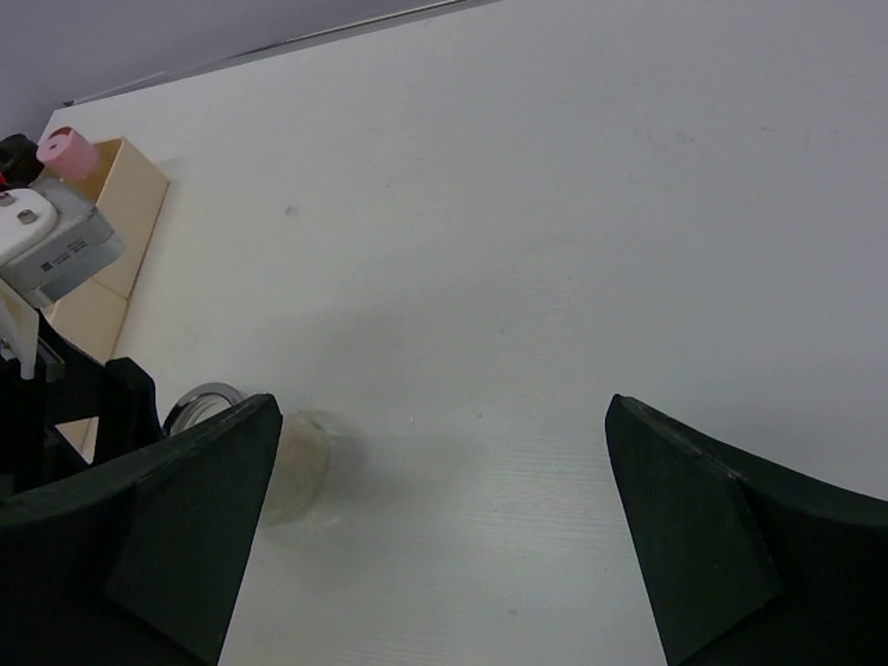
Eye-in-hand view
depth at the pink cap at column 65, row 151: 54.3 centimeters
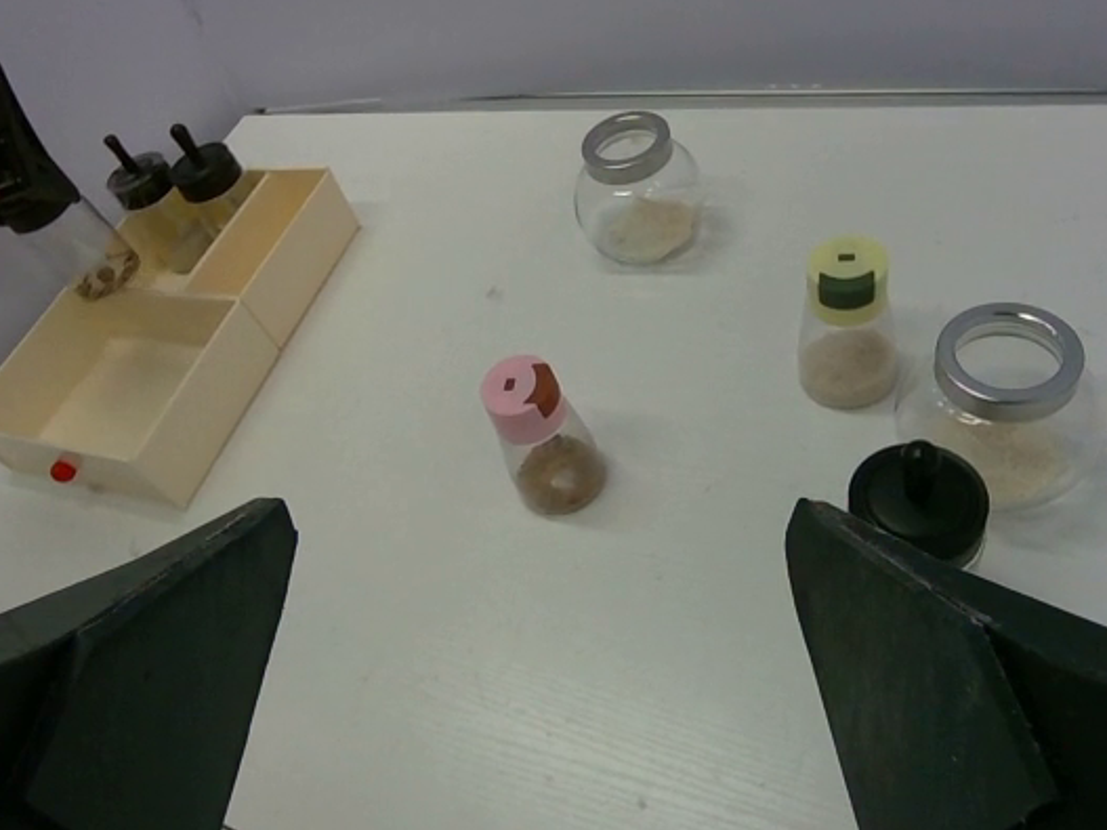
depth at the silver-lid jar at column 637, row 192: 62.3 centimeters
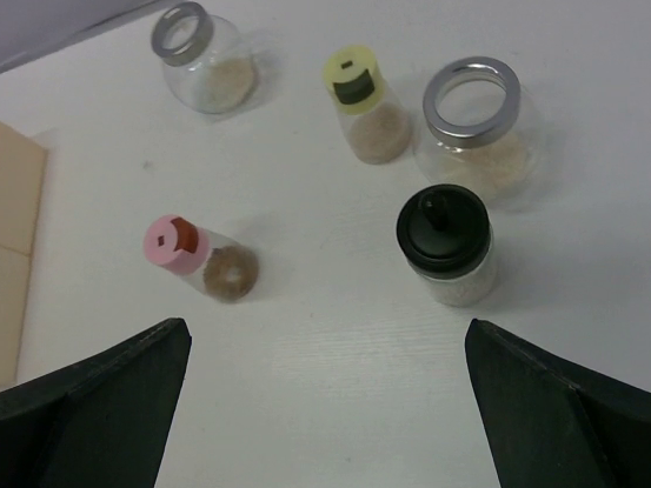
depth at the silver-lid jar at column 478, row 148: 33.9 centimeters
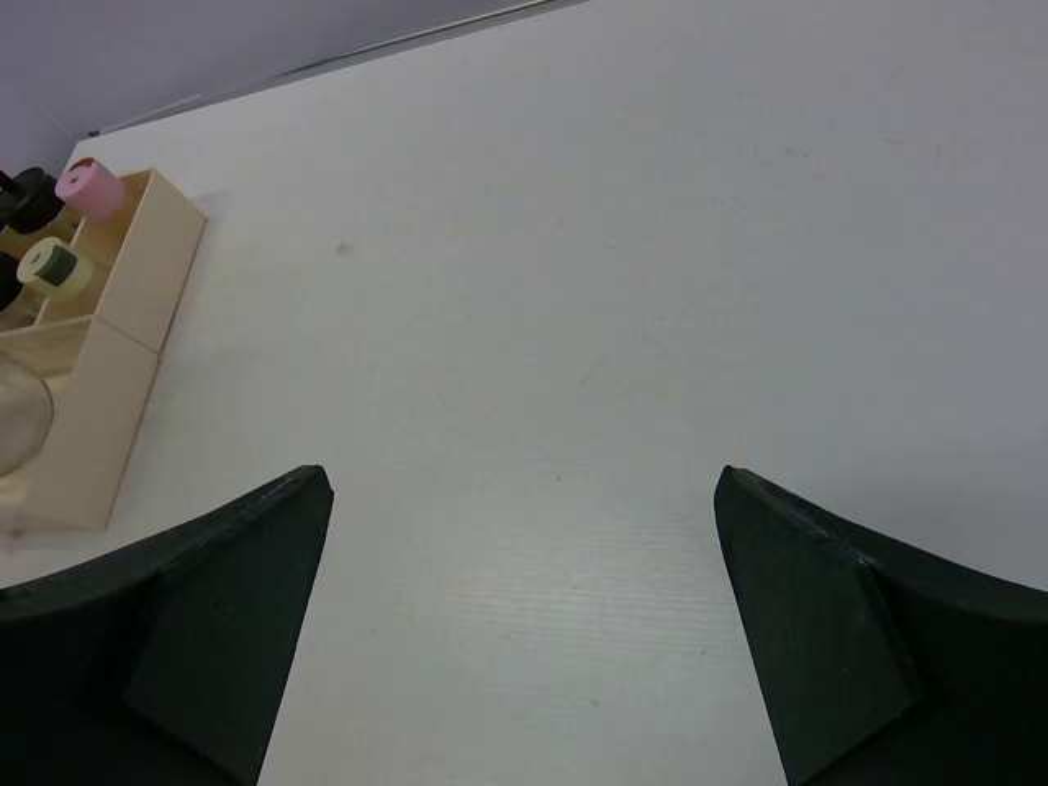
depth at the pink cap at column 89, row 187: 56.2 centimeters
